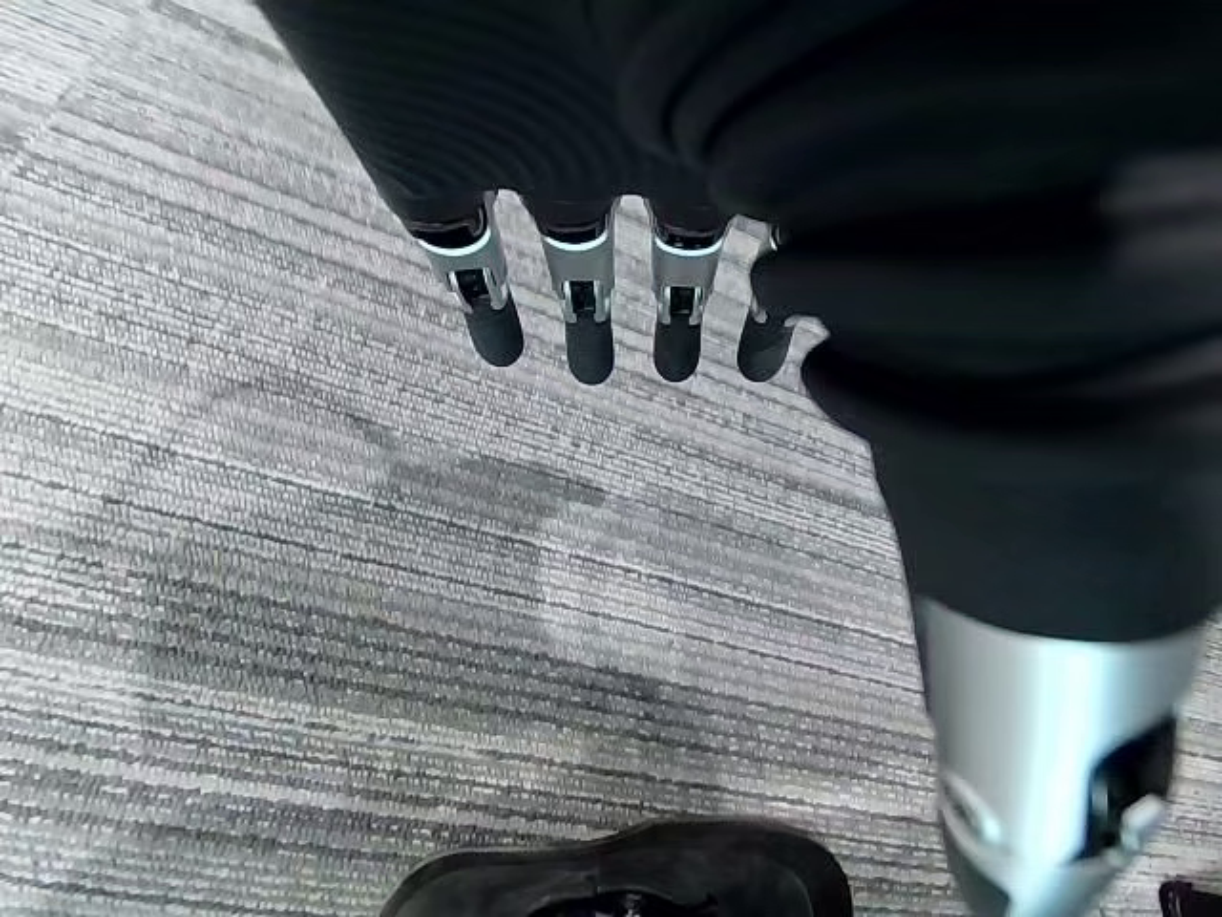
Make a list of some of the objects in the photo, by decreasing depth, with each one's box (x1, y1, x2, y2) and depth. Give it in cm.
- black plastic object: [737, 313, 794, 382]; 17.7 cm
- black plastic object: [464, 294, 523, 367]; 16.6 cm

